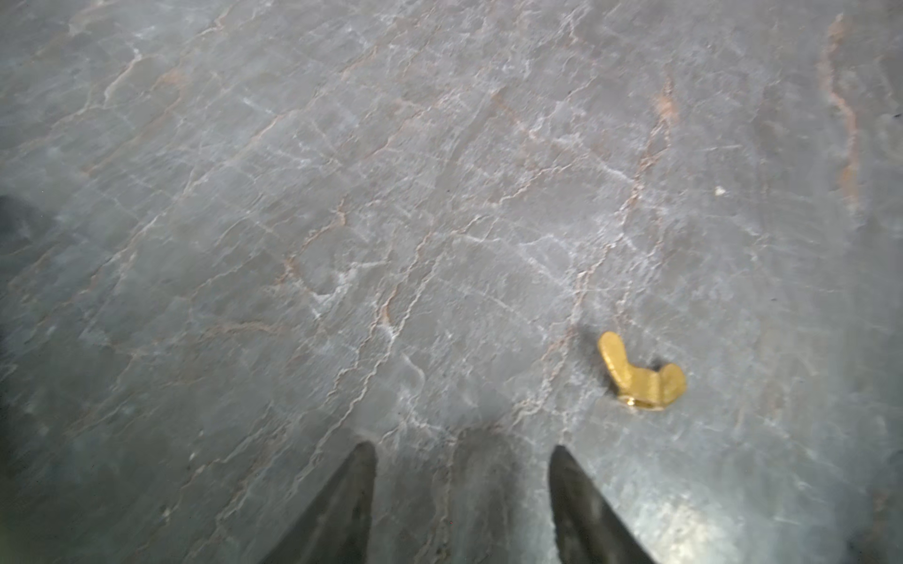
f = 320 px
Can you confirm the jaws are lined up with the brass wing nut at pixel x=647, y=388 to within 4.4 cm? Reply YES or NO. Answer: NO
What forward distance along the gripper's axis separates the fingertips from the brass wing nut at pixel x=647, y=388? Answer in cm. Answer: 2.4 cm forward.
